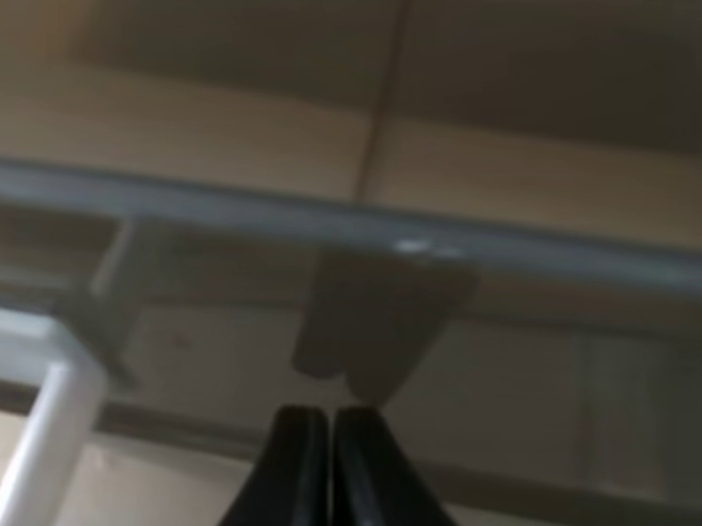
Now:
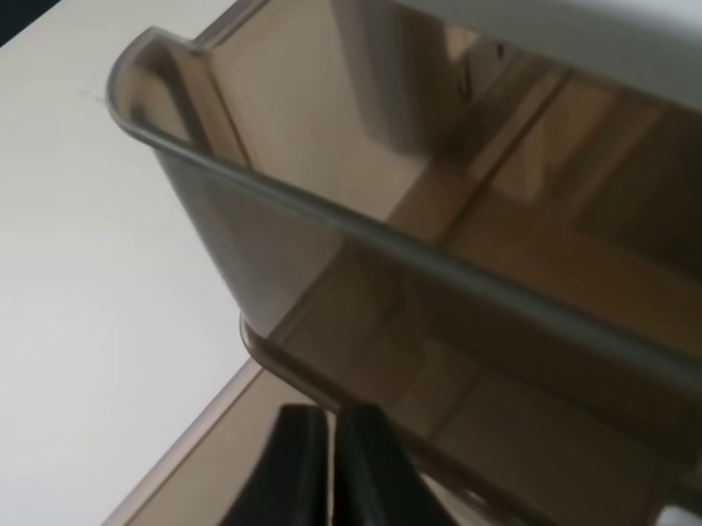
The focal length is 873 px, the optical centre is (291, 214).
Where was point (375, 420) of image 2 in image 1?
on the gripper
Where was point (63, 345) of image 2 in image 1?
out of view
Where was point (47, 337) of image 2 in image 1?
out of view
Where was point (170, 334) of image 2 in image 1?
out of view
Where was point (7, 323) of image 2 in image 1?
out of view
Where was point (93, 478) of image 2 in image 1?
out of view
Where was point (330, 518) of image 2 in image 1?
on the gripper
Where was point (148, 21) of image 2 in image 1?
out of view
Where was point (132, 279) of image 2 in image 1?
out of view
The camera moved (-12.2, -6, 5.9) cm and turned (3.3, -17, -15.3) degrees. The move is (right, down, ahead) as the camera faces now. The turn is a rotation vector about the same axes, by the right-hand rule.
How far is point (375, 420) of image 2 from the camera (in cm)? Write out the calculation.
Same point in image 1: it moves with the camera, so can't triangulate
Depth by eye ≈ 11.0 cm
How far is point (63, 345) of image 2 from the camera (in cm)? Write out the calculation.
Same point in image 1: out of view, so can't triangulate
Depth by eye ≈ 49.3 cm
